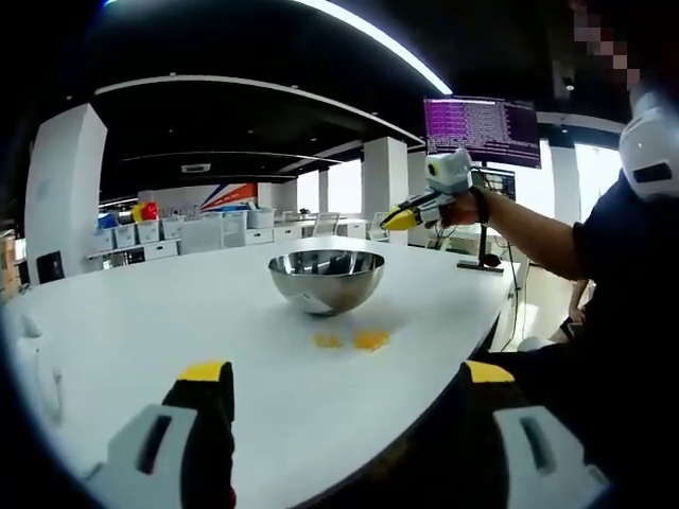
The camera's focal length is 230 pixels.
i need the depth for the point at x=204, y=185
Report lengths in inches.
225.8 inches.
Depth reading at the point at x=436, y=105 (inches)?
34.0 inches.
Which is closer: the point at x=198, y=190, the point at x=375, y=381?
The point at x=375, y=381.
